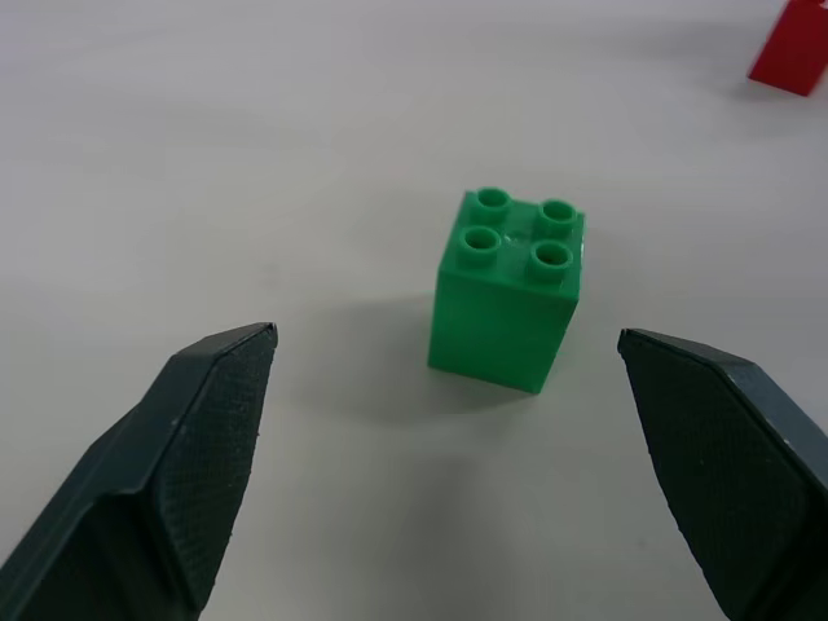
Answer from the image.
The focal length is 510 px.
### how wide would u say the green cube at column 507, row 293 is
Measure in cm.
3.0 cm

### What's the distance from my viewpoint to the green cube at column 507, row 293, in cm?
11.2 cm

### wondering how long the green cube at column 507, row 293 is
Measure in cm.
4.7 cm

### What's the camera's distance to the red cube at column 791, row 57, in cm?
24.1 cm

